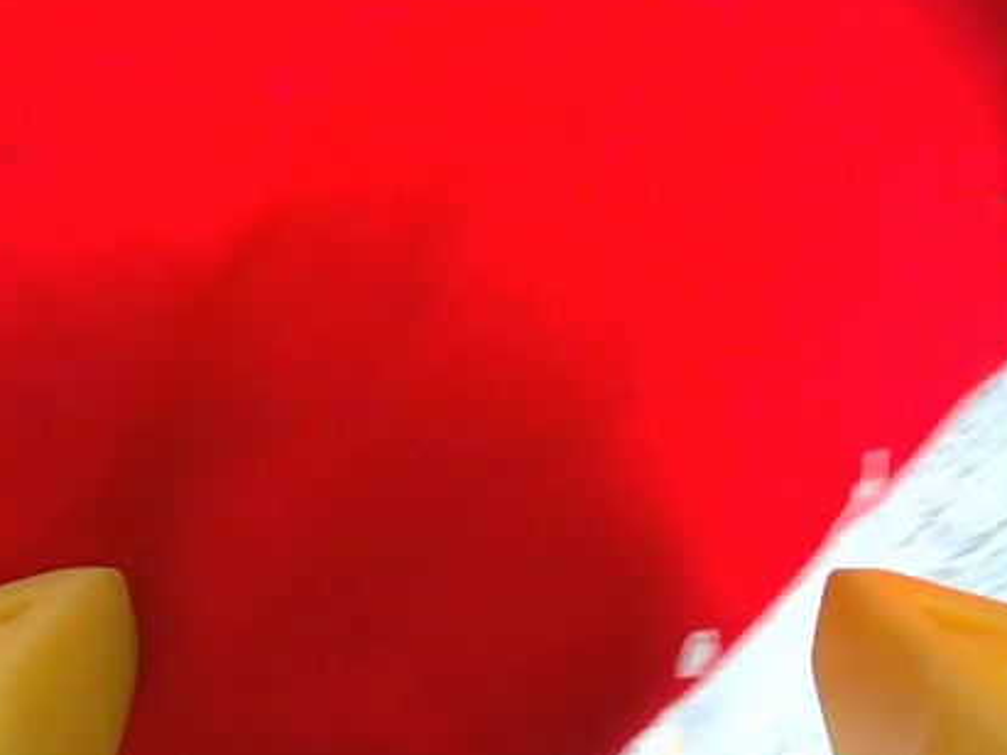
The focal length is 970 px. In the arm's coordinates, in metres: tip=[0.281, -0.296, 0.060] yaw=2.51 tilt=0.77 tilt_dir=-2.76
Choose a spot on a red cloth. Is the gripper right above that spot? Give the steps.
Red cloth: pixel (380, 163)
Spot straight below the gripper: (357, 583)
Gap right in the image ≈ 0.003 m
Gap up in the image ≈ 0.055 m
Image right, in the arm's axes = (cos(yaw), sin(yaw)) = (cos(2.51), sin(2.51)) = (-0.807, 0.590)
Image up, in the arm's axes = (-sin(yaw), cos(yaw)) = (-0.590, -0.807)
Move = gap right * image right + gap up * image up = 0.003 * (-0.807, 0.590) + 0.055 * (-0.590, -0.807) = (-0.035, -0.043) m
Goal = tip + move = (0.281, -0.296) + (-0.035, -0.043) = (0.246, -0.339) m
Length of the move = sqrt((-0.035)^2 + (-0.043)^2) = 0.055 m
Lined up (within 0.02 m)? 0.055 >= 0.02, so no
